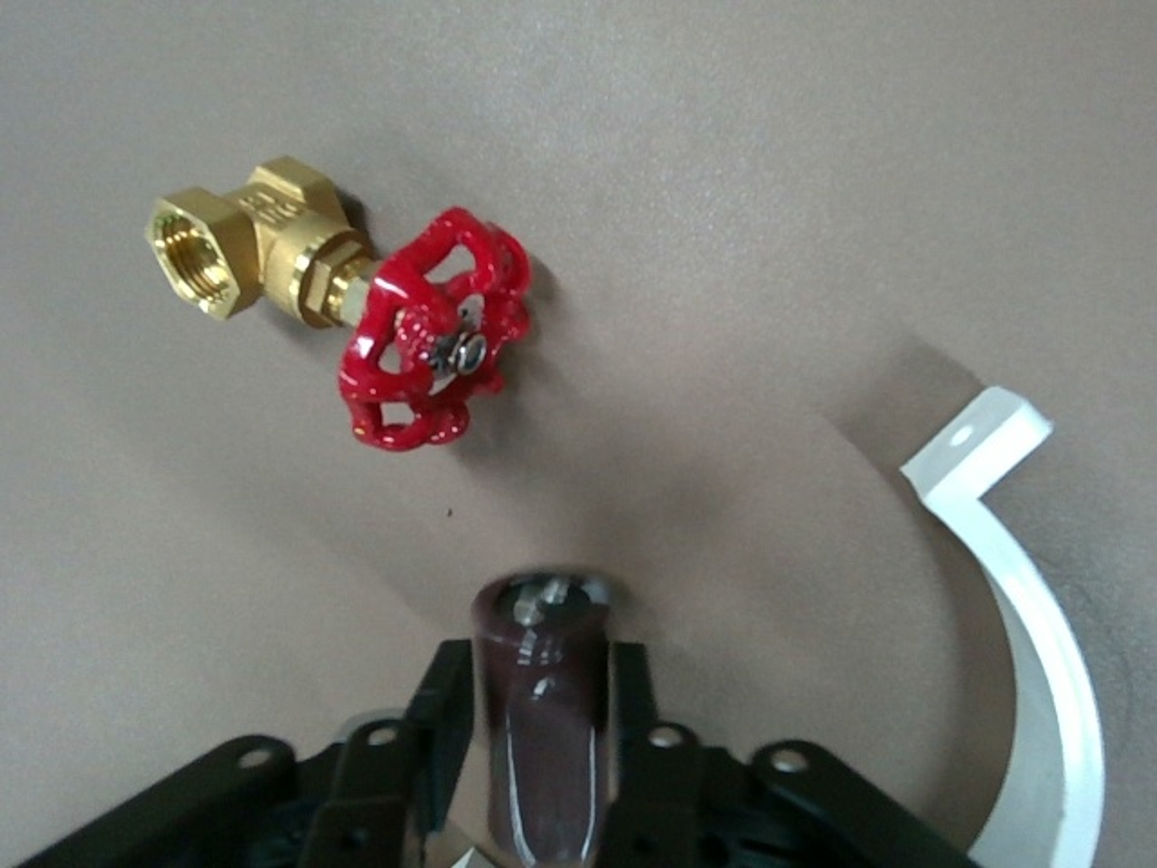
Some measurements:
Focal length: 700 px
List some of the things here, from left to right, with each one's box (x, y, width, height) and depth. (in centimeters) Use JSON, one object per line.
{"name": "brass valve with red handle", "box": [146, 157, 384, 295], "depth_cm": 12.4}
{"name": "white curved bracket", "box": [902, 387, 203, 481], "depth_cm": 13.9}

